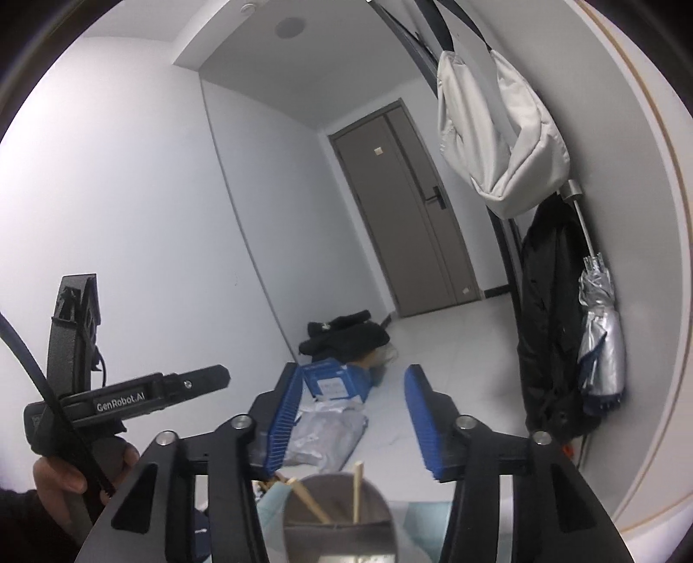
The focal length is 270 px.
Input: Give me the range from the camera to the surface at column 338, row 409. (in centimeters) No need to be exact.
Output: around 120 centimeters
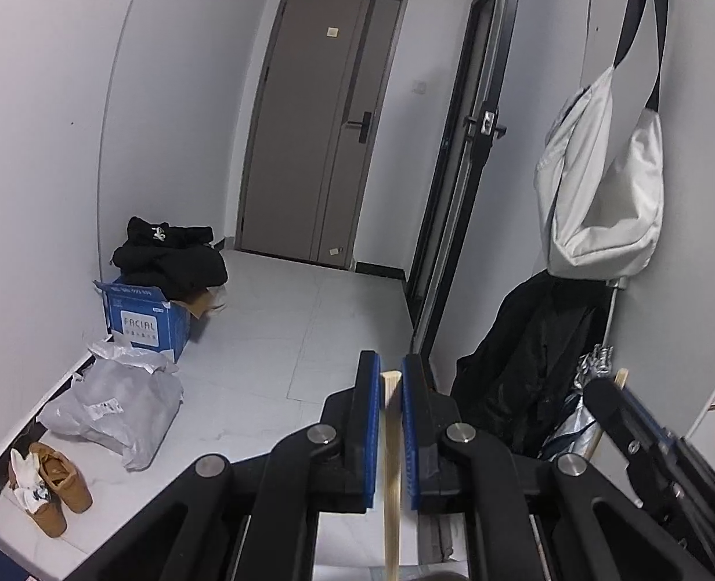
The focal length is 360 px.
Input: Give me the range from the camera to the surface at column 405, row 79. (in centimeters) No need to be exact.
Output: around 204 centimeters
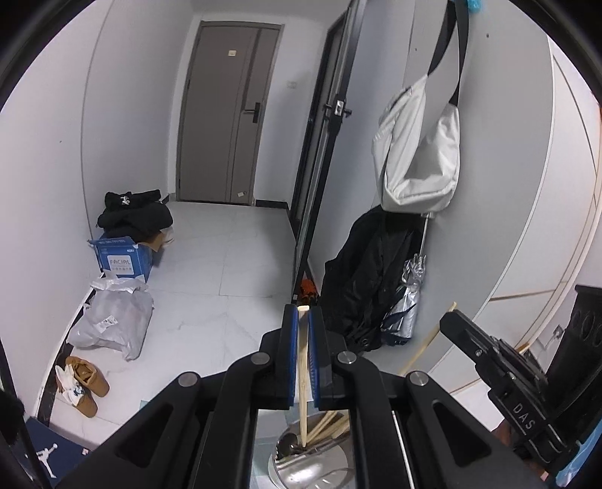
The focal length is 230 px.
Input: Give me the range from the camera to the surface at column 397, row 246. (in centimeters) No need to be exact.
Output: around 48 centimeters
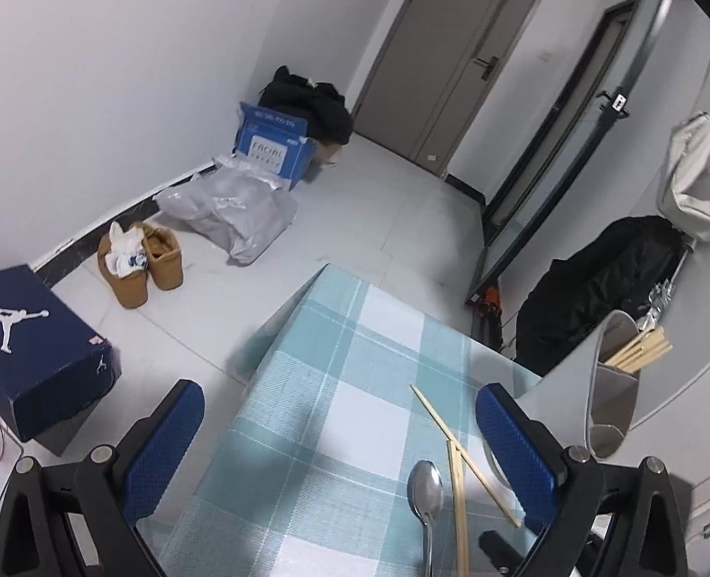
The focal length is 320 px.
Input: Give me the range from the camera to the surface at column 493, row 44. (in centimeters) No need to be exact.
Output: around 166 centimeters
